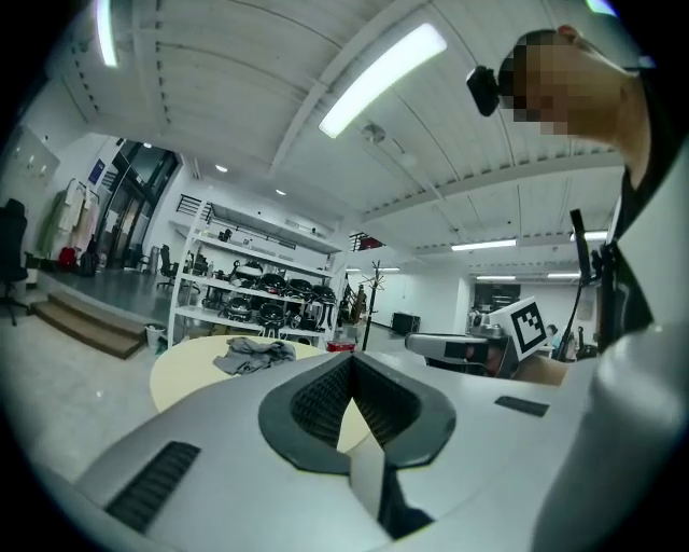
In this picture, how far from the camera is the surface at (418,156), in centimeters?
156.4 centimeters

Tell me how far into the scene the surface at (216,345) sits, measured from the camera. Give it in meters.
0.695 meters

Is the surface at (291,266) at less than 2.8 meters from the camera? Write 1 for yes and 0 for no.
1

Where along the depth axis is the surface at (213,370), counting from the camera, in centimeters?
49.1 centimeters

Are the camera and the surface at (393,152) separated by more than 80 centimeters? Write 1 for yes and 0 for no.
1

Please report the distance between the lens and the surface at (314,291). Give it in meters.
2.160 meters

